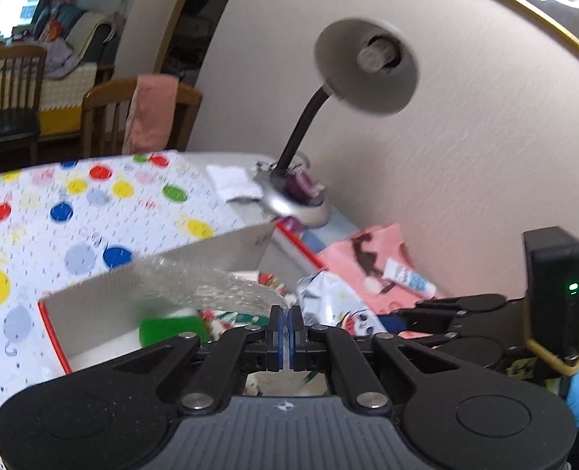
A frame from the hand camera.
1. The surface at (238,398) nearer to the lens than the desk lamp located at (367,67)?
Yes.
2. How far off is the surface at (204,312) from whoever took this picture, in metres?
0.301
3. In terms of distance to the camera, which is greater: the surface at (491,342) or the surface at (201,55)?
surface at (201,55)
